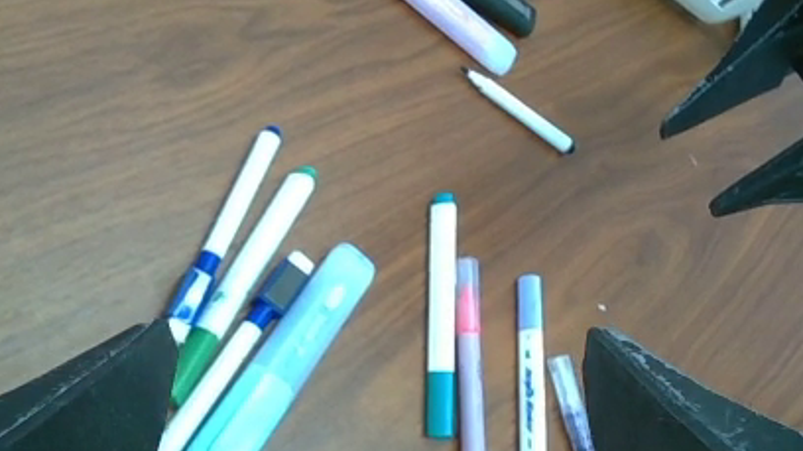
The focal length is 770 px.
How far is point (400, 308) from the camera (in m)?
0.372
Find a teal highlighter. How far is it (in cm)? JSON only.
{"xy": [233, 436], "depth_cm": 29.1}
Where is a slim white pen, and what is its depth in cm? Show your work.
Pixel: (487, 85)
Opposite edges: (464, 70), (573, 150)
Apparent span = √((573 − 464)² + (150 − 70)²) = 135 px
Actual span ≈ 8.4 cm
Distance = focal length × actual span ÷ apparent span = 770 × 8.4 ÷ 135 = 47.9 cm
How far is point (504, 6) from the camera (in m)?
0.470
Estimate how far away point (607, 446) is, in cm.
12.8
